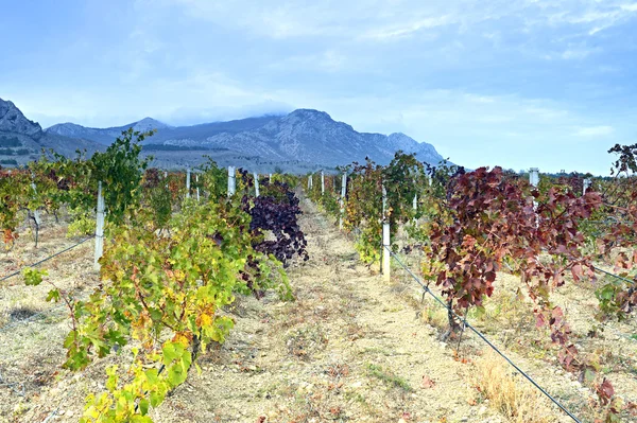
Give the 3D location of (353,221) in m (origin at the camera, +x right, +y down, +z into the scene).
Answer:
(0.85, 0.24, 10.99)

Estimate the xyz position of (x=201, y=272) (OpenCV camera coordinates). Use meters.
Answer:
(-1.04, 0.54, 3.94)

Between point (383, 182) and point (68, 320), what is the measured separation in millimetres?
6037

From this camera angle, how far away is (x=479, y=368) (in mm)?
4039

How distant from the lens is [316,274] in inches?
347

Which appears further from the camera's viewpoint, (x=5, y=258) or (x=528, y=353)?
(x=5, y=258)

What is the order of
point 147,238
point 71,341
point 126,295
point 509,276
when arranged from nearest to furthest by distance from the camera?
point 71,341
point 126,295
point 147,238
point 509,276

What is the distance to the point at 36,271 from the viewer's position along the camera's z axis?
3154mm

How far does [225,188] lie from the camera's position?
13.8 m

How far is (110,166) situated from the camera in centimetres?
872

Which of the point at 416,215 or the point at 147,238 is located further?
the point at 416,215

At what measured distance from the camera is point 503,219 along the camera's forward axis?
395cm

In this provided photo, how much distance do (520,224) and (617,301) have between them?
3.54 feet

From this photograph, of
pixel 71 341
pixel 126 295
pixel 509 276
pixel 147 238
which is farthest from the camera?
pixel 509 276

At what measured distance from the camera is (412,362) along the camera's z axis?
454 cm

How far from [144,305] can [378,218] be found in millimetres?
6346

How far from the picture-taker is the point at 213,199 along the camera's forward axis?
707cm

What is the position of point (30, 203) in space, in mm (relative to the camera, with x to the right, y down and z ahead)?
(-6511, -192, 10055)

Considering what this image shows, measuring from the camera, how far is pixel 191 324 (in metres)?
3.48

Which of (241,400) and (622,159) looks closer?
(241,400)

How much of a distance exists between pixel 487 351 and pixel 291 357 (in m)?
2.04

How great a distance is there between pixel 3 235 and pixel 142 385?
10172mm

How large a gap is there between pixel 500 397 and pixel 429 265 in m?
2.71
